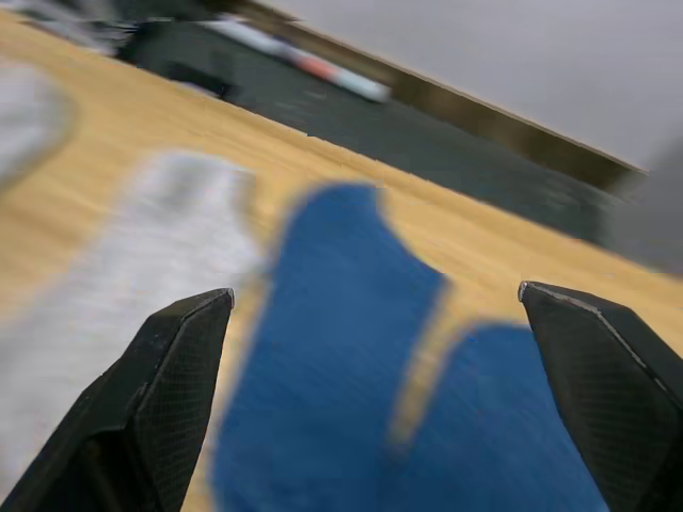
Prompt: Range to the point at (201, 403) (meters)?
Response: 0.082 m.

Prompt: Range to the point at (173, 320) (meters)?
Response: 0.076 m.

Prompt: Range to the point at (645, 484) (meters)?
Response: 0.062 m.

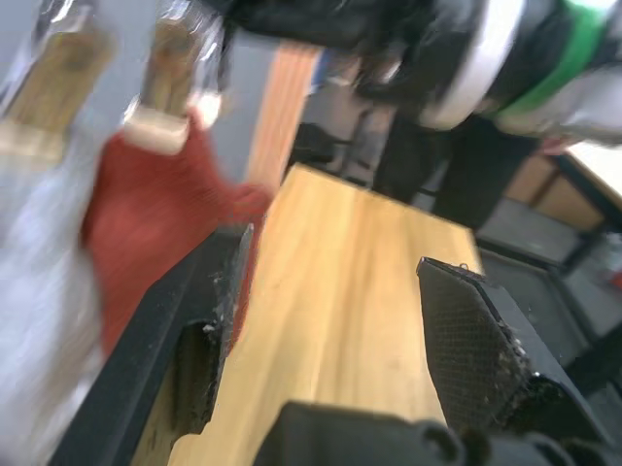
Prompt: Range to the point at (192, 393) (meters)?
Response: 0.066 m.

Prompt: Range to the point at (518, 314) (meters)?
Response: 0.071 m.

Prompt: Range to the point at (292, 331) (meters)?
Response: 0.353 m.

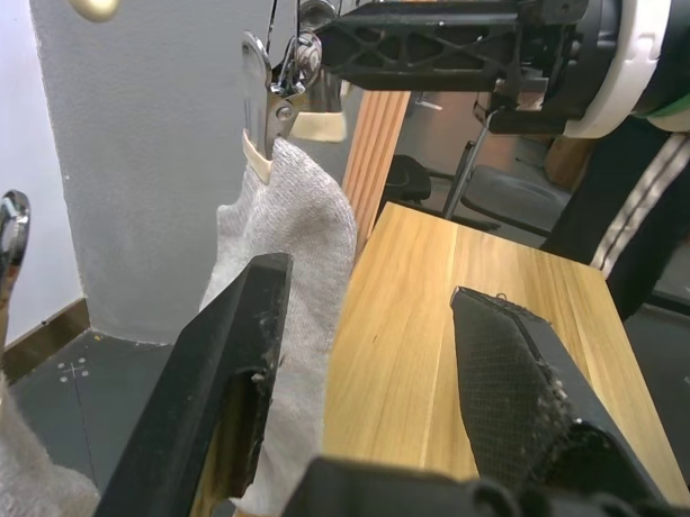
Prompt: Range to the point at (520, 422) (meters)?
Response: 0.069 m.

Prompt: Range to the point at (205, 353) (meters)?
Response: 0.065 m.

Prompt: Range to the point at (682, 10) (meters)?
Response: 0.129 m.

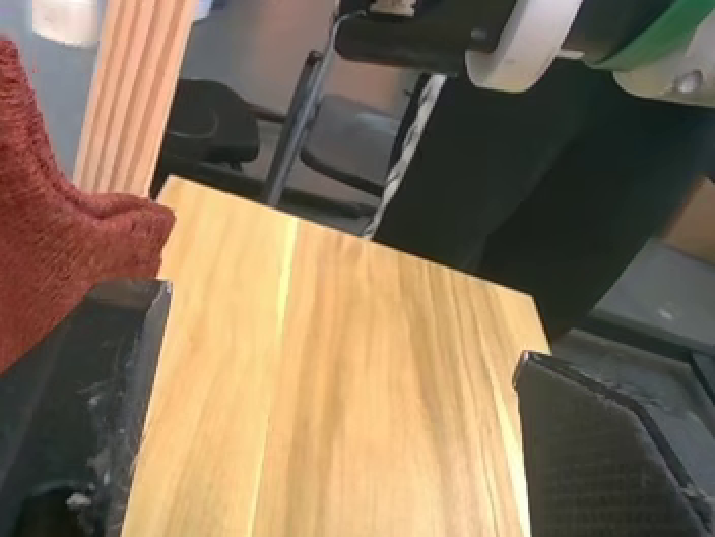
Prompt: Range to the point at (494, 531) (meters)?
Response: 0.377 m.

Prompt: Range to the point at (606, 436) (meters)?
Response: 0.081 m.

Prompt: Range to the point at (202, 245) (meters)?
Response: 0.536 m.

